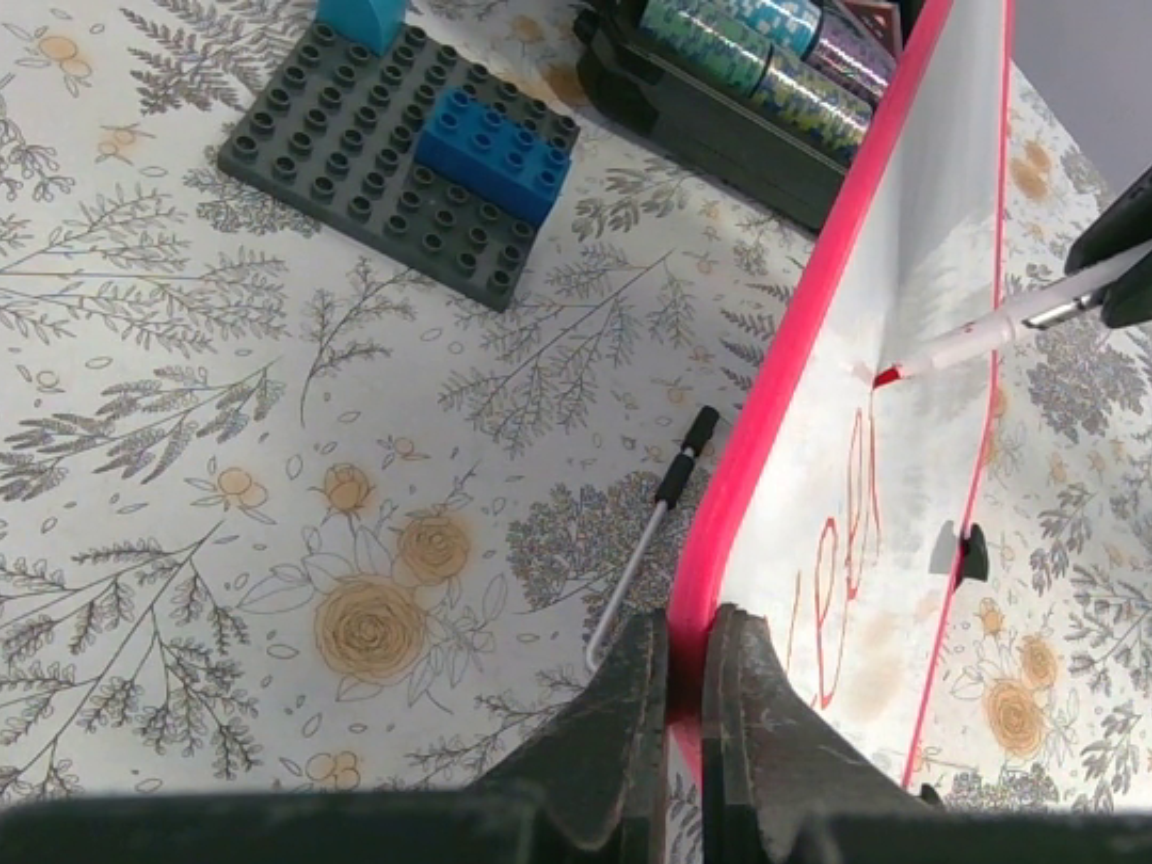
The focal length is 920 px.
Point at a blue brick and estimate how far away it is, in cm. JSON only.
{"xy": [478, 148], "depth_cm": 40.3}
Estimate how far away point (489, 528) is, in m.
0.37
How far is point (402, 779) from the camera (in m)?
0.32
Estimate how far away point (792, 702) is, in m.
0.10
